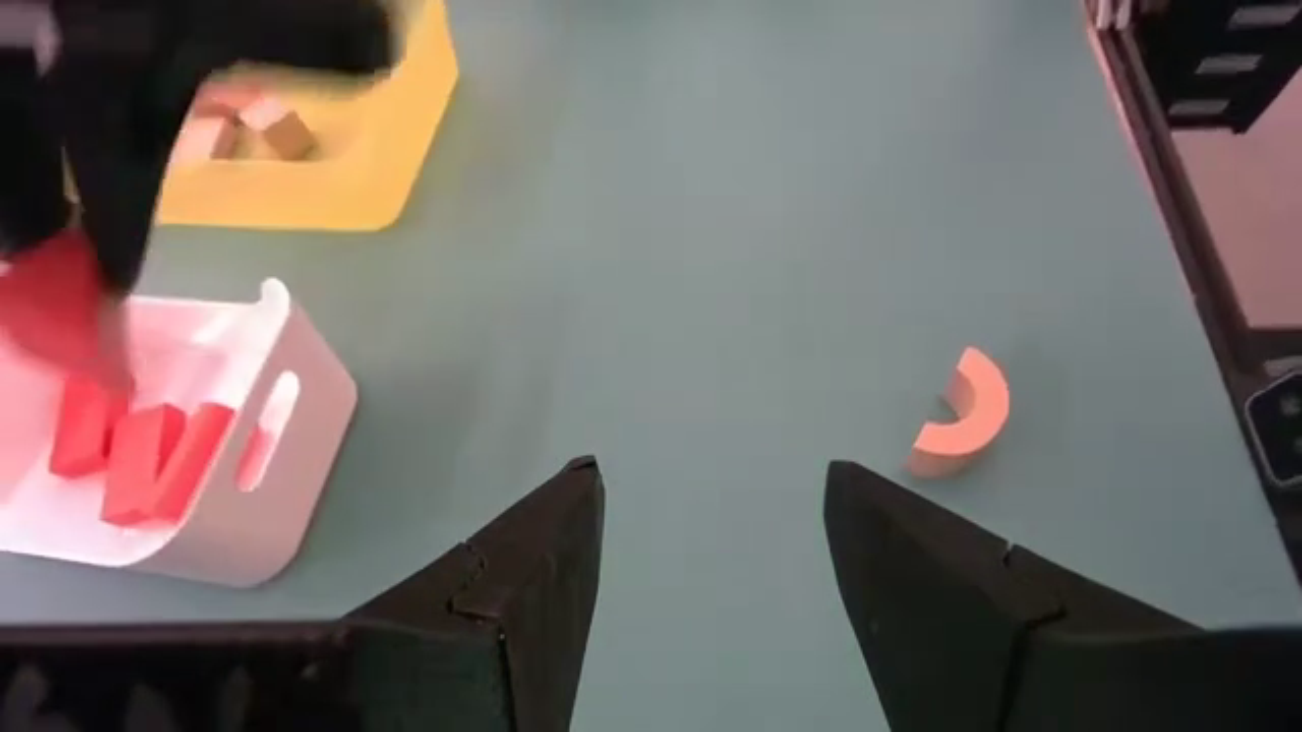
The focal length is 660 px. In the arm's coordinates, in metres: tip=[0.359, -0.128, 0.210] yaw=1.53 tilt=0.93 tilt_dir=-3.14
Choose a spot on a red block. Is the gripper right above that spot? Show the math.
Red block: pixel (147, 436)
Spot straight below the gripper: (712, 676)
Offset right in the image ≈ -0.299 m
Offset up in the image ≈ 0.121 m
Image right, in the arm's axes = (cos(yaw), sin(yaw)) = (cos(1.53), sin(1.53)) = (0.041, 0.999)
Image up, in the arm's axes = (-sin(yaw), cos(yaw)) = (-0.999, 0.041)
Move = offset right × image right + offset up × image up = -0.299 × (0.041, 0.999) + 0.121 × (-0.999, 0.041) = (-0.133, -0.294) m
New position = tip + move = (0.359, -0.128) + (-0.133, -0.294) = (0.226, -0.422) m
Length of the move = √((-0.133)² + (-0.294)²) = 0.323 m
Lined up (within 0.02 m)? 0.323 ≥ 0.02, so no
